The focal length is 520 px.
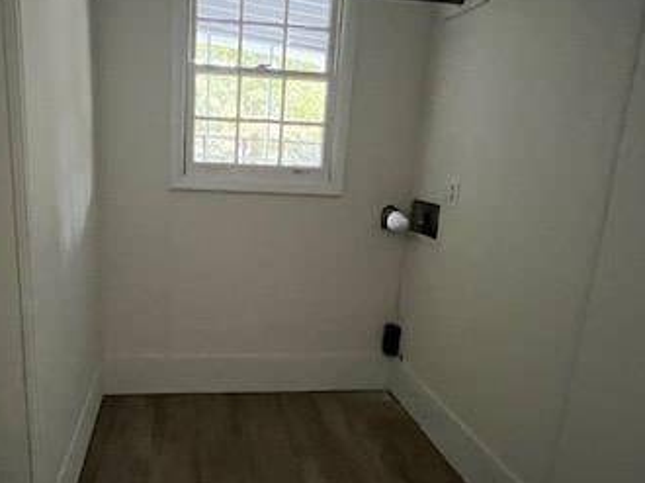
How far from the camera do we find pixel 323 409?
2.73 m

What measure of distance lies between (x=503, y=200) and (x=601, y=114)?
19.5 inches

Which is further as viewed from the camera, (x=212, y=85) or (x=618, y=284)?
(x=212, y=85)

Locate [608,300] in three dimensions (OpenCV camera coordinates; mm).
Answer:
(812, 178, 1627)

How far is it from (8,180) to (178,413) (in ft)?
5.37

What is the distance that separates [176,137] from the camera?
8.19ft

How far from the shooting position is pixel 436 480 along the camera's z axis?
2236 mm

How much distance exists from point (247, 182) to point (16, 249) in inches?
56.8

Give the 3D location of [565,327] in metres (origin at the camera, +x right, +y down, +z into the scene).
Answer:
(0.76, 0.29, 1.78)

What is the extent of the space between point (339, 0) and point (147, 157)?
1.21 metres

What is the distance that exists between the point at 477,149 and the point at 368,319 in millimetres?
1110

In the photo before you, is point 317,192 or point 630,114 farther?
point 317,192

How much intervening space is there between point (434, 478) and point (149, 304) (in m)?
1.58

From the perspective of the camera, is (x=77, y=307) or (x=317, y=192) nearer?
(x=77, y=307)

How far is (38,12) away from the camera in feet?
4.53

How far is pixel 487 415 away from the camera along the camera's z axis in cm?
214

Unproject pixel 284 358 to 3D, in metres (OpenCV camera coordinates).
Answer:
(-0.23, 0.66, 2.85)

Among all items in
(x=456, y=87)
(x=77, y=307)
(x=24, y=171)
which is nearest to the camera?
(x=24, y=171)

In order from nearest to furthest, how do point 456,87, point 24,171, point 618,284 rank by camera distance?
1. point 24,171
2. point 618,284
3. point 456,87

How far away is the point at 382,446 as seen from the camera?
245 centimetres

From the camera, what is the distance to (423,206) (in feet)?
8.86

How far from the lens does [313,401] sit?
280 centimetres

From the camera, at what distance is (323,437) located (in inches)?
97.2
